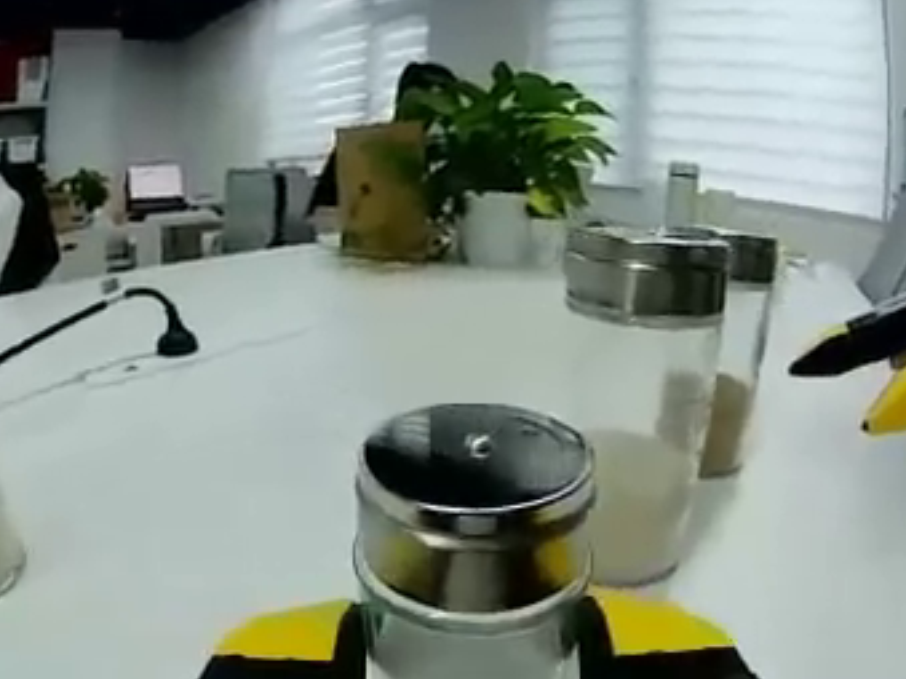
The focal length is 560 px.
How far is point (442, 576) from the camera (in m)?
0.09
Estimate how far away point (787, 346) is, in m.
0.53
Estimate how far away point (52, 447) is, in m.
0.25
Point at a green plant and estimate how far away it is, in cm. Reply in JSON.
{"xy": [517, 132], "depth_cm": 88.6}
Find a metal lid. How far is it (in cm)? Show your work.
Position in the image: (629, 274)
Edge pixels: (644, 325), (647, 231)
Apparent size = √((647 − 644)² + (325 − 231)²) = 94 px
Physical size ≈ 2.8 cm
Distance = focal length × physical size ÷ apparent size = 560 × 2.8 ÷ 94 = 16.7 cm
